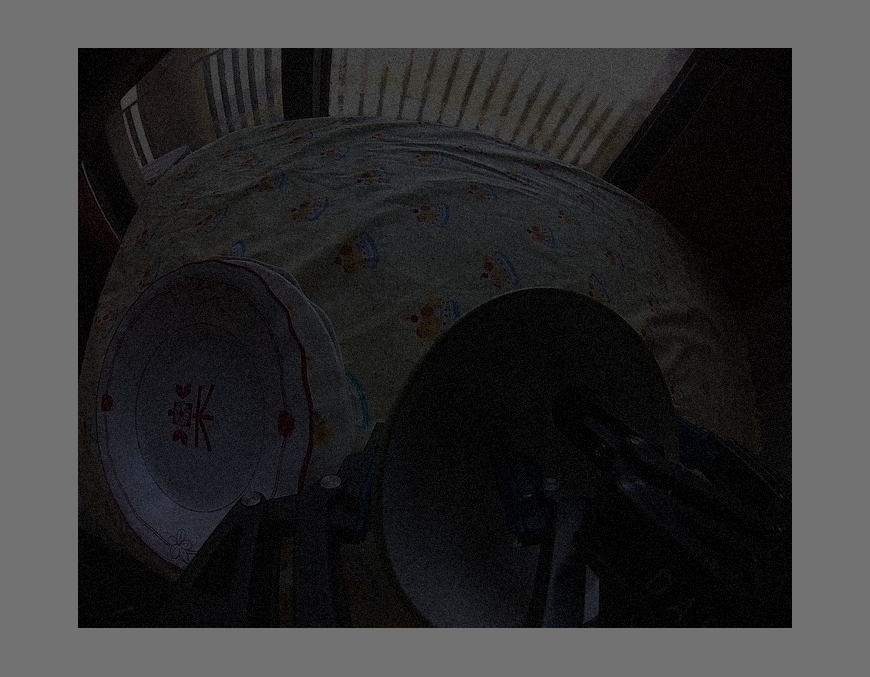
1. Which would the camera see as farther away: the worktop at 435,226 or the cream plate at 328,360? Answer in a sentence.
That would be the worktop.
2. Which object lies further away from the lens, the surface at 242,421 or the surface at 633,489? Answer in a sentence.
The surface at 242,421 is the more distant one.
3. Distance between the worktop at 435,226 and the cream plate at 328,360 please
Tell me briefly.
Looks like 164 millimeters.
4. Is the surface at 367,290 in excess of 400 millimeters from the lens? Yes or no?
No
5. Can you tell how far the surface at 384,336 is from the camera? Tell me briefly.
Approximately 179 millimeters.
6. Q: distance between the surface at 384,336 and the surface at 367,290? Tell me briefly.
Estimated: 39 millimeters.
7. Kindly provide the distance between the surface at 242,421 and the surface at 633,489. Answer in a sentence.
I get 164 millimeters.
